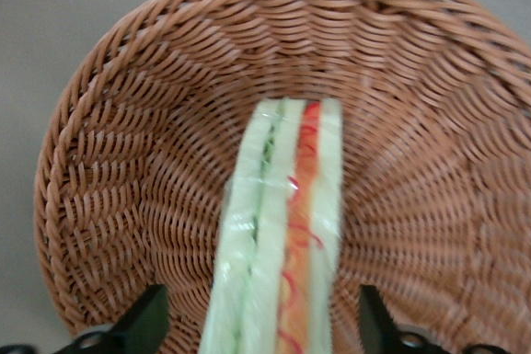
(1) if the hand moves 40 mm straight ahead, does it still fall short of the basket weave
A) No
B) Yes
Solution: B
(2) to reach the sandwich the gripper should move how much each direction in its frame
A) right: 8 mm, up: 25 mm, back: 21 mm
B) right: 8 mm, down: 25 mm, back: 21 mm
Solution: A
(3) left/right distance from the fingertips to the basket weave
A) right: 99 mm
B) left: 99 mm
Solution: A
